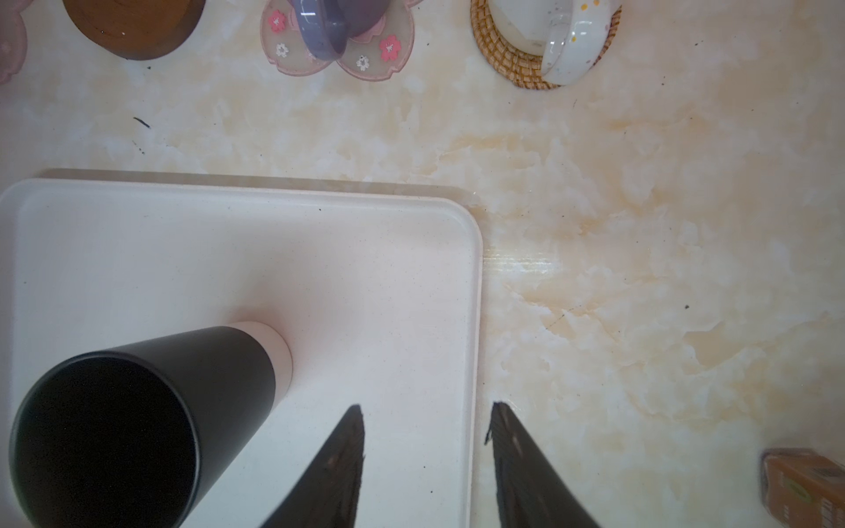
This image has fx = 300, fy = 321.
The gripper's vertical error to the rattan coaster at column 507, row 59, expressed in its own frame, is 11.1 centimetres up.
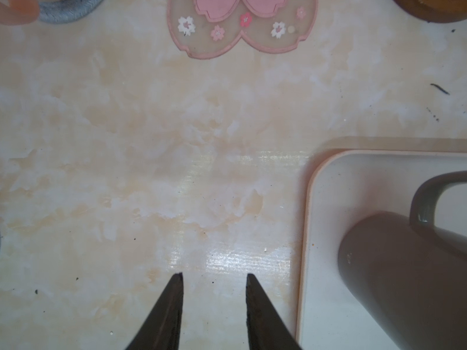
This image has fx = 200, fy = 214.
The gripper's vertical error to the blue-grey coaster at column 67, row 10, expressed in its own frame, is 12.5 centimetres up.
